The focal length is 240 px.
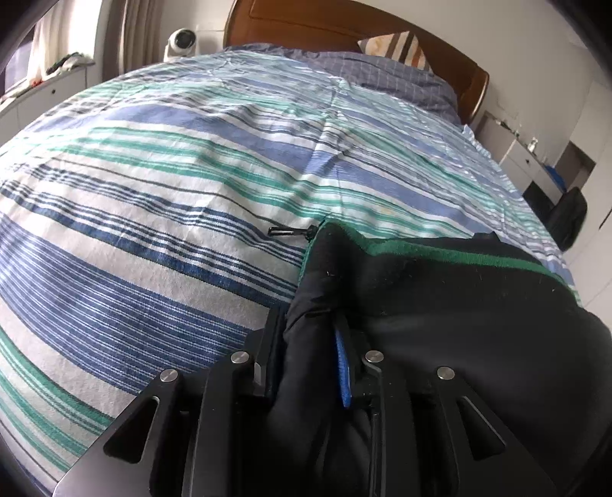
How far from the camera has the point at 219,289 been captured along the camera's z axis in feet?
0.363

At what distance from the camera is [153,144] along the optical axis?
16.5 centimetres

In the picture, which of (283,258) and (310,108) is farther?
(310,108)

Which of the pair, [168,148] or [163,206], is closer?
[163,206]

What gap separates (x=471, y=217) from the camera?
26.6cm

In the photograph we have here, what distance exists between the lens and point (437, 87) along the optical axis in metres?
0.947

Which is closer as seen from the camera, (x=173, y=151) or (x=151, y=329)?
(x=151, y=329)

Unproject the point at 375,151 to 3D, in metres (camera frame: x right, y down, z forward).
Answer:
(0.096, -0.136, 0.289)

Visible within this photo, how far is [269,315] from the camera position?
10.2 cm

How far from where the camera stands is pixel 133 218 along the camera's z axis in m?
0.117

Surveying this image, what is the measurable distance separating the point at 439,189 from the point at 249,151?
25.8 centimetres

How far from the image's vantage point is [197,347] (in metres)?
0.090

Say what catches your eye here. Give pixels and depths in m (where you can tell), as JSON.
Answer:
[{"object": "green trim band", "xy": [440, 254]}, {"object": "black jacket", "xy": [459, 306]}, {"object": "striped bedspread", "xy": [172, 172], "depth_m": 0.150}]

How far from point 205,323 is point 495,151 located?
192.4cm

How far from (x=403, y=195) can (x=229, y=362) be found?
22.7 cm

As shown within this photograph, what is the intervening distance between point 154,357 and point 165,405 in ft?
0.122

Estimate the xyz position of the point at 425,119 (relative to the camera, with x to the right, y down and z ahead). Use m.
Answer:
(0.506, -0.555, 0.774)

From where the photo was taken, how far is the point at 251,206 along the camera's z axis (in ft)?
0.498
